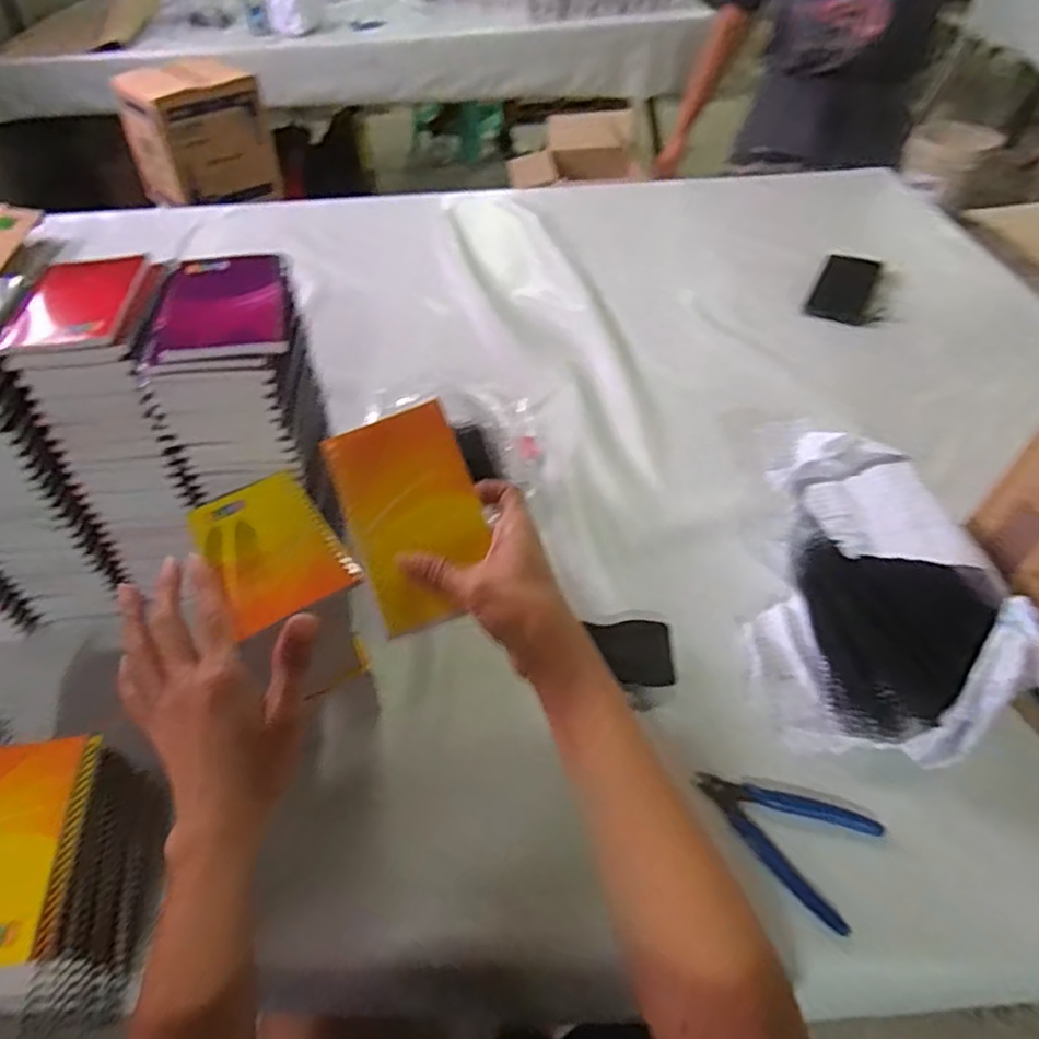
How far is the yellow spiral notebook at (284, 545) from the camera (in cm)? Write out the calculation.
Edges: (232, 628), (361, 569)
Physical size: about 9.8 cm
Size in the image = sqrt((361 - 232)^2 + (628 - 569)^2) = 142 px
Focal length: about 680 px
Depth = focal length * physical size / size in the image = 680 * 9.8 / 142 = 46.9 cm
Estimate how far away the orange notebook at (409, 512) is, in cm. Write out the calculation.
Edges: (375, 420), (452, 617)
Physical size: about 12.8 cm
Size in the image = sqrt((452 - 375)^2 + (617 - 420)^2) = 212 px
Depth = focal length * physical size / size in the image = 680 * 12.8 / 212 = 41.1 cm
